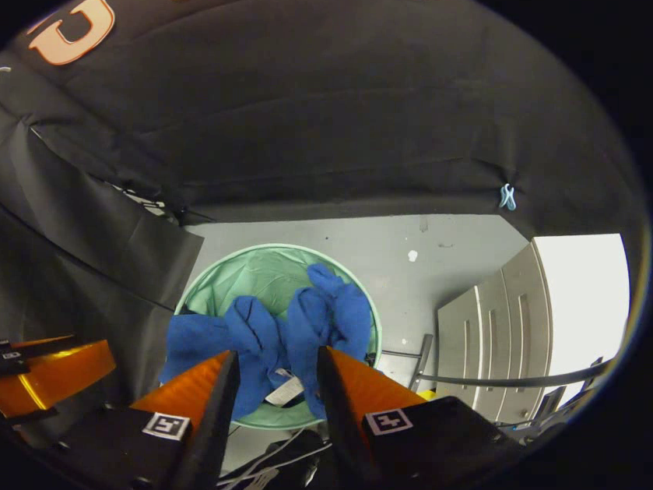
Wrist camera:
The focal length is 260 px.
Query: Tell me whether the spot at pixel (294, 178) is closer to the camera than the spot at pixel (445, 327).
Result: No.
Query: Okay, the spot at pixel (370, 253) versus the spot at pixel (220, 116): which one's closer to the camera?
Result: The spot at pixel (220, 116).
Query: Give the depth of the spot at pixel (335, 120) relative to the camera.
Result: 67.5 centimetres.
